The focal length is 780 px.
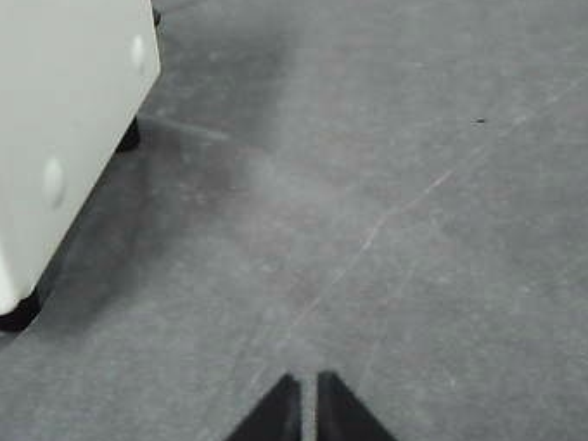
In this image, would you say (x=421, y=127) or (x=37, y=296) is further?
(x=421, y=127)

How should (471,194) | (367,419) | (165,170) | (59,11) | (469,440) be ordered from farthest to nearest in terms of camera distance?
1. (165,170)
2. (471,194)
3. (59,11)
4. (469,440)
5. (367,419)

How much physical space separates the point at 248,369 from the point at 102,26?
0.166 metres

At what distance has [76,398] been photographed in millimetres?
281

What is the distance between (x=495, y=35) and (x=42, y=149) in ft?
1.206

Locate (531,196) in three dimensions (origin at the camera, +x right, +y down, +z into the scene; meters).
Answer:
(0.116, -0.012, 0.378)

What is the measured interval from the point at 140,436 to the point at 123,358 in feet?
0.130

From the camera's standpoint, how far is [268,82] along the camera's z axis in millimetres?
499

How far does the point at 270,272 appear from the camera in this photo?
33.7 cm

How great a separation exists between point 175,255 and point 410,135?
0.516 feet

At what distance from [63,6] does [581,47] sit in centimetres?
36.4

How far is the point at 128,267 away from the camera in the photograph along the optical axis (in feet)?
1.127

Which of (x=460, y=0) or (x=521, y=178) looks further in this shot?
(x=460, y=0)

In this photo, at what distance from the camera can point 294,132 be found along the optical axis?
0.442 metres

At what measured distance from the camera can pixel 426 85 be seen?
0.486 metres

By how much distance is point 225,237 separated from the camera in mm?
360

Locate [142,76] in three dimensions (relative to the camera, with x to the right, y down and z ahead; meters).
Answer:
(-0.079, -0.075, 0.406)

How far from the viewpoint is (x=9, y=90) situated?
0.260m

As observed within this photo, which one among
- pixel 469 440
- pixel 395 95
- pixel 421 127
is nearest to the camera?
pixel 469 440

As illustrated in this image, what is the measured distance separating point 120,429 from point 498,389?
133 mm

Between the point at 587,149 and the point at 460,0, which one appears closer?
the point at 587,149

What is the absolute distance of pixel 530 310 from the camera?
31.0 centimetres

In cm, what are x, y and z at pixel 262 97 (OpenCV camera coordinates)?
(-2.0, -7.6, 48.0)
